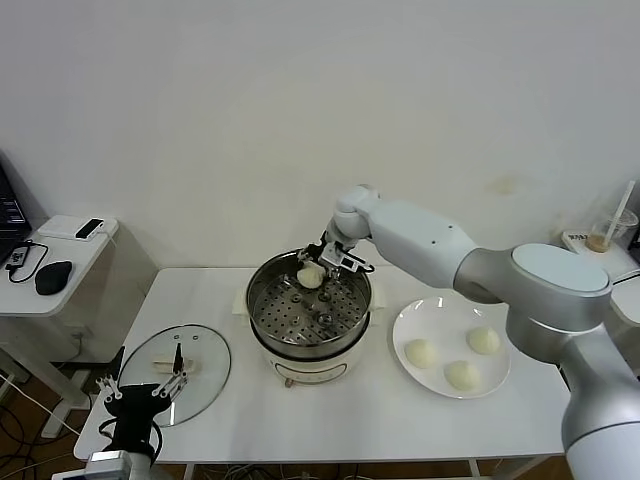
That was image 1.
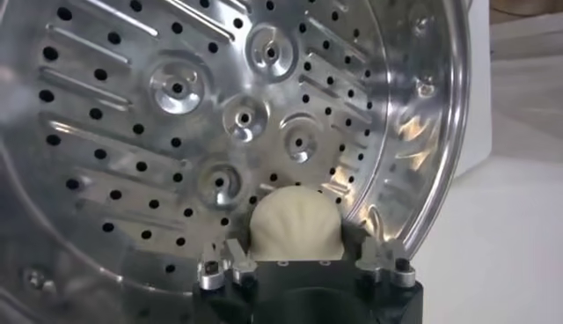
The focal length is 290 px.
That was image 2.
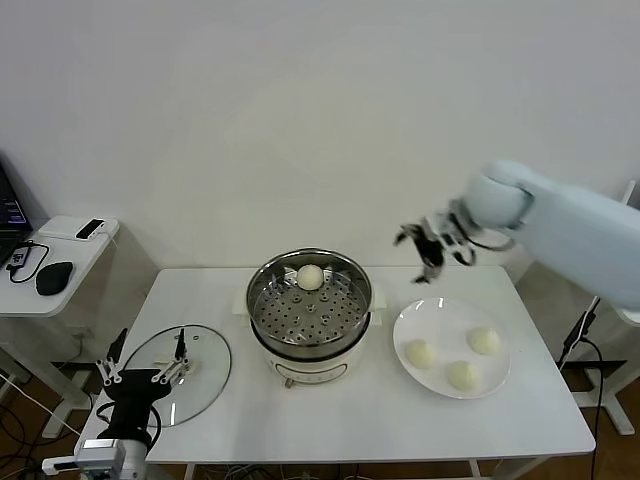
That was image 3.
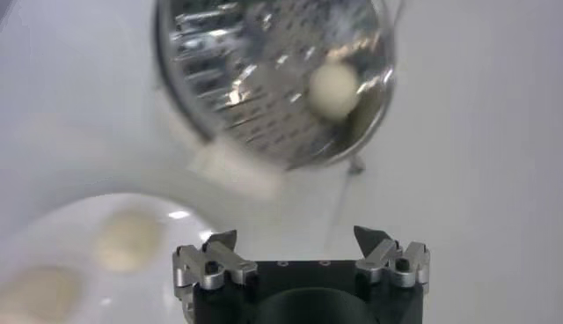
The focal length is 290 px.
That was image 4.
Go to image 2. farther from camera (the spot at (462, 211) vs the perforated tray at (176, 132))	the spot at (462, 211)
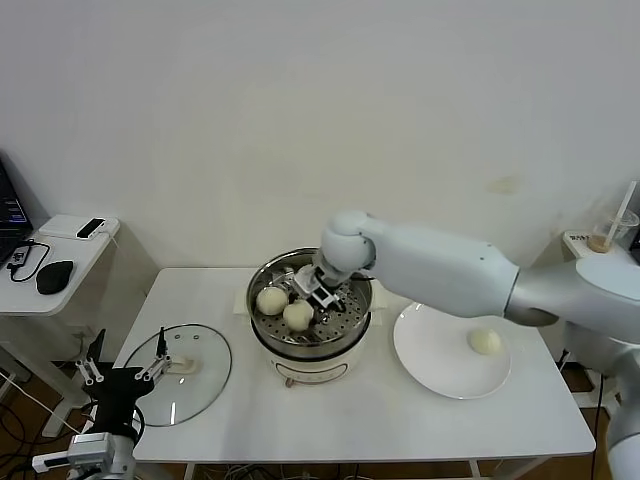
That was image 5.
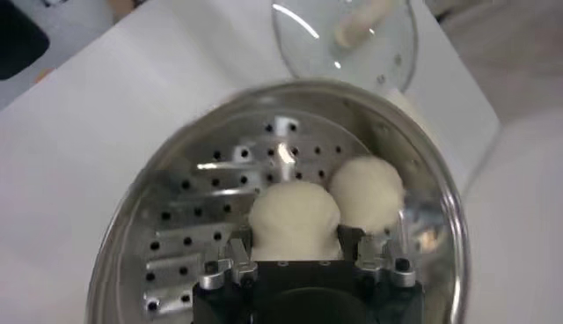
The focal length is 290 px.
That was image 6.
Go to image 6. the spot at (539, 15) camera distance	33 inches
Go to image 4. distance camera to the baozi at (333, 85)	16 inches
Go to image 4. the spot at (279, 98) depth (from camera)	15 inches
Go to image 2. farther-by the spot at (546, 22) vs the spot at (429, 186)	30 inches
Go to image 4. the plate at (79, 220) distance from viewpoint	15 inches
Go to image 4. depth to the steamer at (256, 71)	15 inches
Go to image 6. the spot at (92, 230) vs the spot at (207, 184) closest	the spot at (207, 184)
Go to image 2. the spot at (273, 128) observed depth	9 inches
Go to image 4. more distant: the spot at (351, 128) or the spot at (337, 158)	the spot at (351, 128)
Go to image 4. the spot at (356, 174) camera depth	25 inches
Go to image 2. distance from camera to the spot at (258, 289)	6 inches
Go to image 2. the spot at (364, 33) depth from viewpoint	9 inches
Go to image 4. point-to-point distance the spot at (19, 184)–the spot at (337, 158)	16 inches
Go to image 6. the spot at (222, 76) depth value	16 inches
